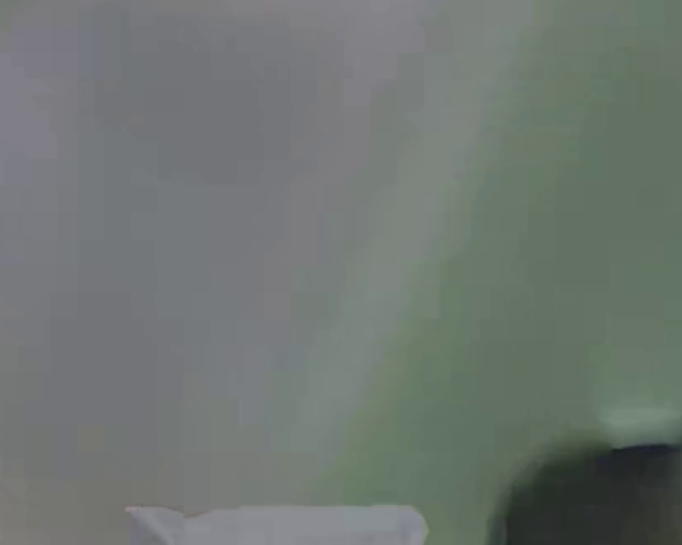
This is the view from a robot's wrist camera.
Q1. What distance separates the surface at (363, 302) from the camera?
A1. 40.9 centimetres

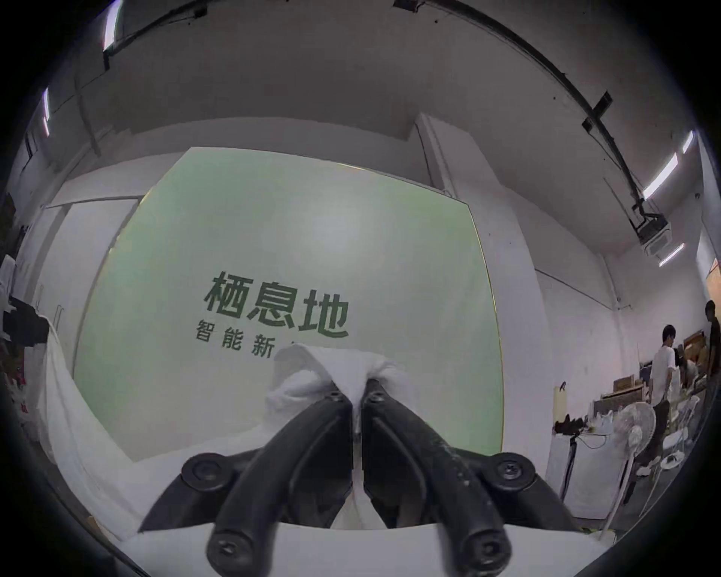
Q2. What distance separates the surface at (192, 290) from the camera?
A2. 36.4 centimetres

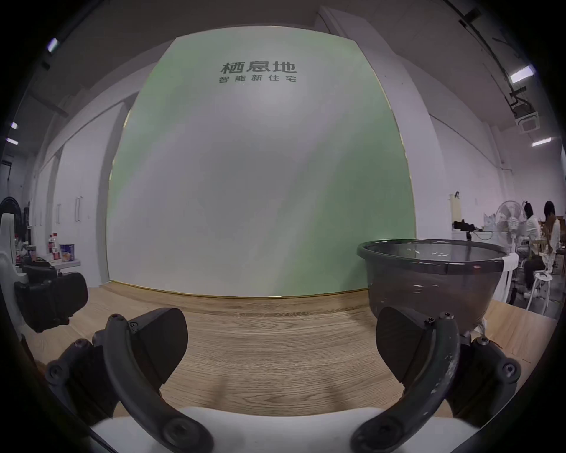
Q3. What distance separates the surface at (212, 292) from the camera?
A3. 42.3 centimetres

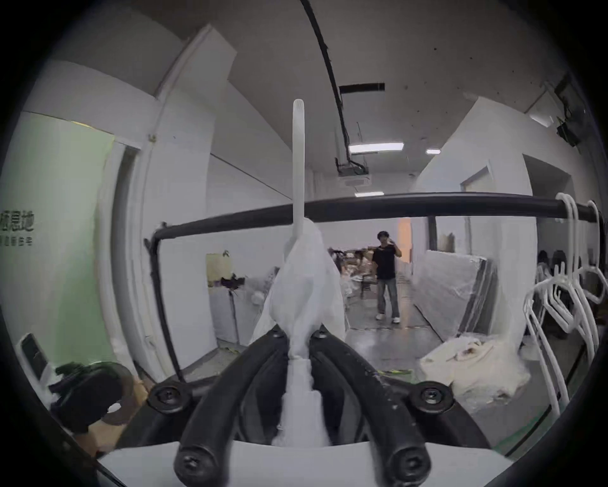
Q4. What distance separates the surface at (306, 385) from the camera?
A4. 6.9 centimetres

